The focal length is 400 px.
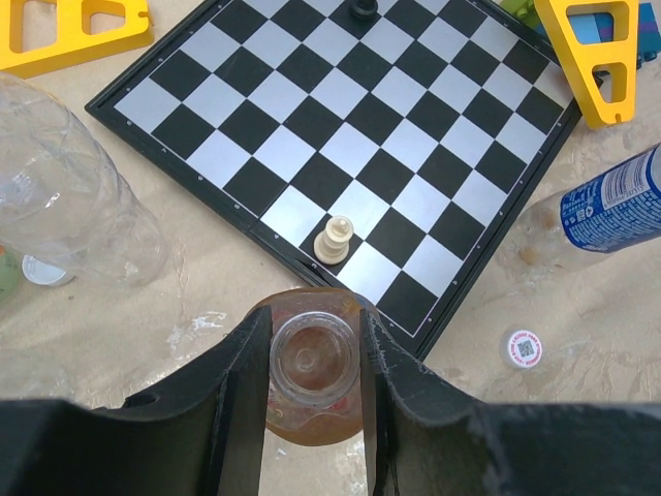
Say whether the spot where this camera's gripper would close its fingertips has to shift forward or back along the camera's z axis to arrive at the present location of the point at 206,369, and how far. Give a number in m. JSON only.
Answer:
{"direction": "back", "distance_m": 0.059}

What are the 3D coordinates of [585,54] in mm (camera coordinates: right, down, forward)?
(211, -167, 338)

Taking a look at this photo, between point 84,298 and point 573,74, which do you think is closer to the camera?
point 84,298

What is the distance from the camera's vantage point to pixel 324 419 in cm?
14.8

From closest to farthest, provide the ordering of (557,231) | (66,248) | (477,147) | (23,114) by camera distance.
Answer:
(23,114) → (66,248) → (557,231) → (477,147)

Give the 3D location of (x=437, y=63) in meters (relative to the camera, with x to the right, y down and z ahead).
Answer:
(0.087, -0.164, 0.349)

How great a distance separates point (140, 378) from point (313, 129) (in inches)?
8.85

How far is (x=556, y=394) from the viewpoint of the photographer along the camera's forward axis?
0.316m

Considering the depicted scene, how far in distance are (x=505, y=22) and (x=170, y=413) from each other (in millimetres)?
429

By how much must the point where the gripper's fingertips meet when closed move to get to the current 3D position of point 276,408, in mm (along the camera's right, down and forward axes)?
(-14, 33, -1)

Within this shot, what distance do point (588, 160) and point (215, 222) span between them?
339 millimetres

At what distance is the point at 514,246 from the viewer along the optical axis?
341mm

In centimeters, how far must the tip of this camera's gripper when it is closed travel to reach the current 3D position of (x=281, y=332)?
1.6

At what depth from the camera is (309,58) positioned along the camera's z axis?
335 mm

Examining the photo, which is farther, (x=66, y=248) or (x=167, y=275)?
(x=167, y=275)

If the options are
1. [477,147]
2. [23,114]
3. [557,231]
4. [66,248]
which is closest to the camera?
[23,114]

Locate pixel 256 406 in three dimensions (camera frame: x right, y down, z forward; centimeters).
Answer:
(-2.3, 4.4, 11.3)

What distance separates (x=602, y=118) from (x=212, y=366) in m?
0.383

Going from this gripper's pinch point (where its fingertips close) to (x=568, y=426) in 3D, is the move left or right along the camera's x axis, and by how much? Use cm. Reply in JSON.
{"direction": "right", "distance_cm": 2.7}

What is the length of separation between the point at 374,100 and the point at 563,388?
0.910 feet

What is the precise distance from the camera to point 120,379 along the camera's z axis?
0.919 ft

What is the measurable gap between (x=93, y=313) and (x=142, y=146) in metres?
0.128

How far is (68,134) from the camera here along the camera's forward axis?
16.7cm

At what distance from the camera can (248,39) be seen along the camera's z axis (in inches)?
13.08

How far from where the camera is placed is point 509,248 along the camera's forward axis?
340 millimetres

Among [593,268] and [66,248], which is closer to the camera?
[66,248]

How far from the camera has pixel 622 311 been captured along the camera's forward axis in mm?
339
